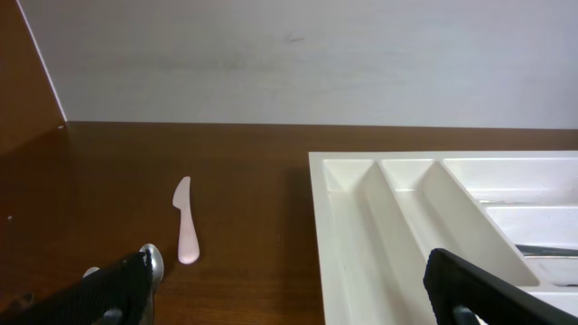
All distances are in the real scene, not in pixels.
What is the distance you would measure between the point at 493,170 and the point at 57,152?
2.343ft

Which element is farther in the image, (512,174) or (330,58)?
(330,58)

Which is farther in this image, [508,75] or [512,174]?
[508,75]

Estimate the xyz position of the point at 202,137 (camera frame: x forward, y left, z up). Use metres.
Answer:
(0.572, 0.170, 0.050)

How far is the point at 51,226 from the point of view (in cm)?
35.9

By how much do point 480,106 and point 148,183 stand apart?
62.6cm

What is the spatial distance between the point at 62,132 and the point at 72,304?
69.9 centimetres

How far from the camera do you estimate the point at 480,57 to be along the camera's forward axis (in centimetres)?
53.8

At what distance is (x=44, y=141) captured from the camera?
569 mm

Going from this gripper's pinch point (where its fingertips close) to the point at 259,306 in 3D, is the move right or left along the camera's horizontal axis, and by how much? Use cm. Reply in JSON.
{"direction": "left", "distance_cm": 2.7}

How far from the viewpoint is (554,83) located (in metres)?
0.551

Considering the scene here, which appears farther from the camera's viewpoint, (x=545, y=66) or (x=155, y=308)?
(x=545, y=66)

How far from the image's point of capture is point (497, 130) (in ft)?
1.916

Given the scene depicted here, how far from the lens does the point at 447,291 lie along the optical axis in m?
0.084

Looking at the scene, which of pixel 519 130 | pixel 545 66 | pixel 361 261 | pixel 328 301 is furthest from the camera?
pixel 519 130

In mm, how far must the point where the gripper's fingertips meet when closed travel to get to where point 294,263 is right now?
223

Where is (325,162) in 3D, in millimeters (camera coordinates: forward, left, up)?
(395, -48, 2)

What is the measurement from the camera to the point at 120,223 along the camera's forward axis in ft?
1.187

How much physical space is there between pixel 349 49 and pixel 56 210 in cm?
52.9

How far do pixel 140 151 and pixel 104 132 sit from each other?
141 millimetres

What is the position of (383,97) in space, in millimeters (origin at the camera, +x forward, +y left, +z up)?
(584, -186, 132)

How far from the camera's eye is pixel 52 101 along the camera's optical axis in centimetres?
61.6

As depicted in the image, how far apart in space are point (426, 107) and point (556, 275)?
1.229 feet

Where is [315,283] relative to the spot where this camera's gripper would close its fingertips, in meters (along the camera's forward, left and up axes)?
(0.190, -0.026, -0.083)

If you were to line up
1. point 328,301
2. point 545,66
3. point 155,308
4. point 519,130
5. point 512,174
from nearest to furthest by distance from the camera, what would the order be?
point 328,301
point 155,308
point 512,174
point 545,66
point 519,130

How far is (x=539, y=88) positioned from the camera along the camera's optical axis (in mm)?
558

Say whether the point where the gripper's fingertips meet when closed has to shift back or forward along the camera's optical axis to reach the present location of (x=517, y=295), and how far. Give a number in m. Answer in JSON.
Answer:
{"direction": "back", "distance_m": 0.032}
